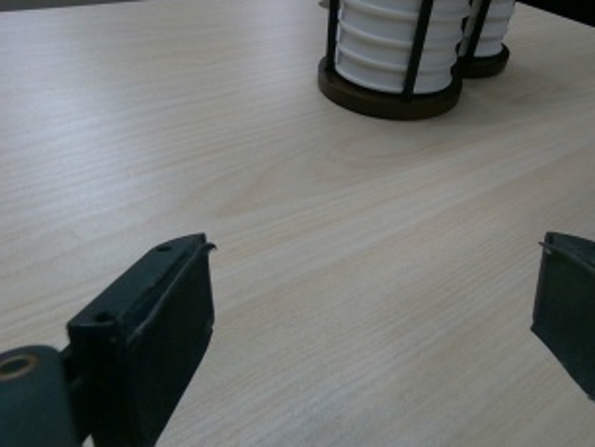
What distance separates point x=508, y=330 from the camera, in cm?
The depth is 15.4 cm.
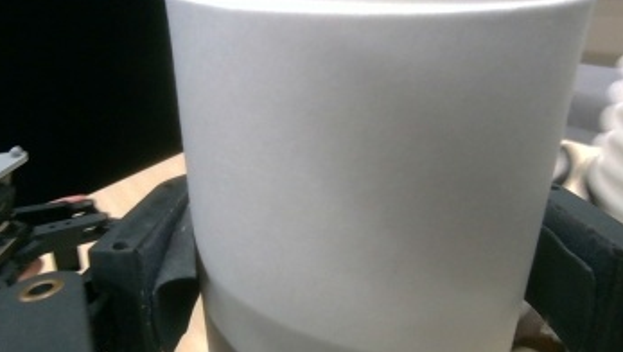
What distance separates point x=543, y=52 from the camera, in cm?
The depth is 4.5 cm.
